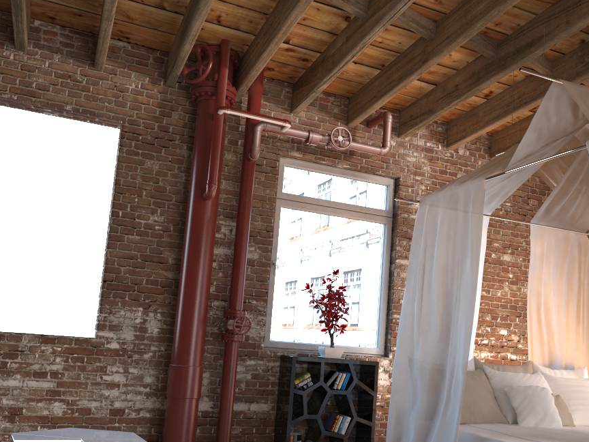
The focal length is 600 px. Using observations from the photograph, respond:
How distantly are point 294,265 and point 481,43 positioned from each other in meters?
2.46

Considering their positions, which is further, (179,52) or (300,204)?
(300,204)

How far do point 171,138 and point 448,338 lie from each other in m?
2.89

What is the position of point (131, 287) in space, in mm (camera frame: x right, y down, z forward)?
(-1339, 548, 4957)

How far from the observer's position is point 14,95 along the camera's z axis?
487cm

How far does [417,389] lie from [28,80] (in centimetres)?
384

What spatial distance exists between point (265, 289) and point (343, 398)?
1203 mm

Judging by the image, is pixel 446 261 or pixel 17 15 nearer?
pixel 446 261

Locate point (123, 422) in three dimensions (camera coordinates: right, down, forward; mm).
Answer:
(-1364, 1615, 4763)

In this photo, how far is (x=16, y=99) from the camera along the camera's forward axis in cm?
488

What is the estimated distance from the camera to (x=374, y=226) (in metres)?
6.01

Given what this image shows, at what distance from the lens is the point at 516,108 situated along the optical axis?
213 inches

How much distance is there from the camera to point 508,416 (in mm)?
4169

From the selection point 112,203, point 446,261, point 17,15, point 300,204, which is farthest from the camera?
point 300,204

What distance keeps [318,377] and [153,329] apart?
1.47 meters

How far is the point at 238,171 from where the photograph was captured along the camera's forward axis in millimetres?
5468

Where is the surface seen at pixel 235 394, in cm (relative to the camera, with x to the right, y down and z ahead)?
(-51, 150, 514)

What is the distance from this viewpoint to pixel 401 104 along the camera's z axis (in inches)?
238

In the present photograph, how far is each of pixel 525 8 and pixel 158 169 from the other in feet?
10.3

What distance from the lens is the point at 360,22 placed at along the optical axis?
4.54 metres

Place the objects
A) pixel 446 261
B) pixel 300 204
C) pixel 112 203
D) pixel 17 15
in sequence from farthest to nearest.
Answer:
pixel 300 204 > pixel 112 203 > pixel 17 15 > pixel 446 261

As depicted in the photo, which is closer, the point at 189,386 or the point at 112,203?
the point at 189,386

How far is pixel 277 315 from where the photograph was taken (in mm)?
5481
